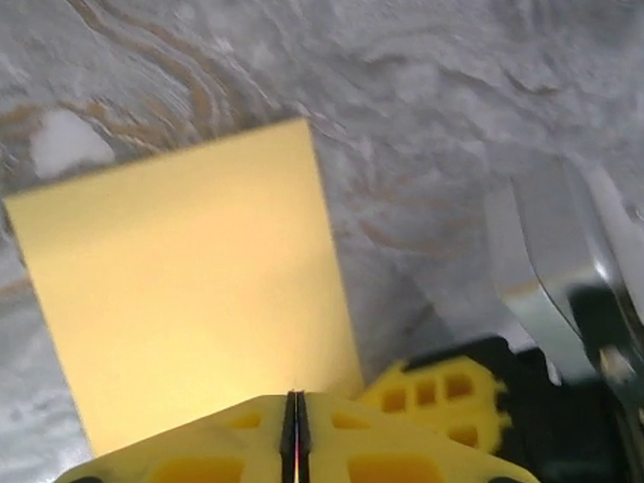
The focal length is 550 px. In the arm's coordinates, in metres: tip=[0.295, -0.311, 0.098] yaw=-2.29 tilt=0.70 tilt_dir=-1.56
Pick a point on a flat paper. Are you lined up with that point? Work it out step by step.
Flat paper: at (185, 273)
Spot straight below the gripper: (147, 333)
Gap right in the image ≈ 0.013 m
Gap up in the image ≈ 0.018 m
Image right, in the arm's axes = (cos(yaw), sin(yaw)) = (cos(-2.29), sin(-2.29)) = (-0.659, -0.752)
Image up, in the arm's axes = (-sin(yaw), cos(yaw)) = (0.752, -0.659)
Move = gap right * image right + gap up * image up = 0.013 * (-0.659, -0.752) + 0.018 * (0.752, -0.659) = (0.005, -0.022) m
Goal = tip + move = (0.295, -0.311) + (0.005, -0.022) = (0.300, -0.333) m
Length of the move = sqrt(0.005^2 + (-0.022)^2) = 0.023 m
Lined up (within 0.02 m)? 0.023 >= 0.02, so no
